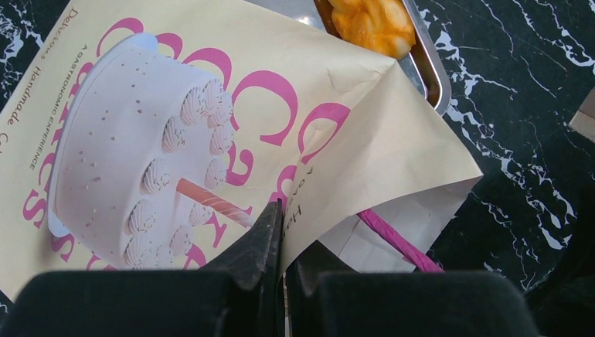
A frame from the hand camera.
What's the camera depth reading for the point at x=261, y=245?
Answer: 97 millimeters
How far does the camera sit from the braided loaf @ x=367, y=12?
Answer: 309 millimeters
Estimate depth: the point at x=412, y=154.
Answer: 105 millimeters
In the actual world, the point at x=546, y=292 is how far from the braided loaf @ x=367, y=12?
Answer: 259 millimeters
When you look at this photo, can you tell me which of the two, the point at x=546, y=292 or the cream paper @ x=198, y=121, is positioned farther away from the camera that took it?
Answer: the point at x=546, y=292
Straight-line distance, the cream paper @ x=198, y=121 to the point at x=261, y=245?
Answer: 77 millimeters
